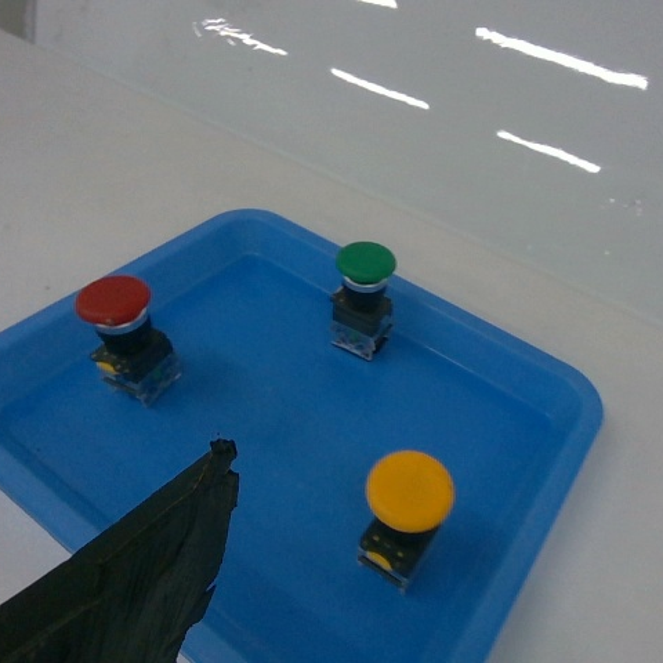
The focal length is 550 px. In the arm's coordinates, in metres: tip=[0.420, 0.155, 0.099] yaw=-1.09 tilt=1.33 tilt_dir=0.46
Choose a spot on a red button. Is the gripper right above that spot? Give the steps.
Red button: pixel (115, 300)
Spot straight below the gripper: below the picture
Error right in the picture ≈ -0.162 m
Error up in the picture ≈ 0.175 m
Picture right, in the arm's axes = (cos(yaw), sin(yaw)) = (cos(-1.09), sin(-1.09)) = (0.462, -0.887)
Picture up, in the arm's axes = (-sin(yaw), cos(yaw)) = (0.887, 0.462)
Move = error right × picture right + error up × picture up = -0.162 × (0.462, -0.887) + 0.175 × (0.887, 0.462) = (0.080, 0.225) m
New position = tip + move = (0.420, 0.155) + (0.080, 0.225) = (0.500, 0.380) m
Distance to move = √(0.080² + 0.225²) = 0.239 m
Lined up (within 0.02 m)? 0.239 ≥ 0.02, so no
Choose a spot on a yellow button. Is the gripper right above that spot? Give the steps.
Yellow button: pixel (409, 489)
Spot straight below the gripper: below the picture
Error right in the picture ≈ 0.004 m
Error up in the picture ≈ 0.072 m
Picture right, in the arm's axes = (cos(yaw), sin(yaw)) = (cos(-1.09), sin(-1.09)) = (0.462, -0.887)
Picture up, in the arm's axes = (-sin(yaw), cos(yaw)) = (0.887, 0.462)
Move = error right × picture right + error up × picture up = 0.004 × (0.462, -0.887) + 0.072 × (0.887, 0.462) = (0.066, 0.030) m
New position = tip + move = (0.420, 0.155) + (0.066, 0.030) = (0.486, 0.185) m
Distance to move = √(0.066² + 0.030²) = 0.072 m
Lined up (within 0.02 m)? 0.072 ≥ 0.02, so no
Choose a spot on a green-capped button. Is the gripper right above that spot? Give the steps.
Green-capped button: pixel (366, 263)
Spot straight below the gripper: below the picture
Error right in the picture ≈ -0.027 m
Error up in the picture ≈ 0.229 m
Picture right, in the arm's axes = (cos(yaw), sin(yaw)) = (cos(-1.09), sin(-1.09)) = (0.462, -0.887)
Picture up, in the arm's axes = (-sin(yaw), cos(yaw)) = (0.887, 0.462)
Move = error right × picture right + error up × picture up = -0.027 × (0.462, -0.887) + 0.229 × (0.887, 0.462) = (0.191, 0.130) m
New position = tip + move = (0.420, 0.155) + (0.191, 0.130) = (0.611, 0.285) m
Distance to move = √(0.191² + 0.130²) = 0.231 m
Lined up (within 0.02 m)? 0.231 ≥ 0.02, so no
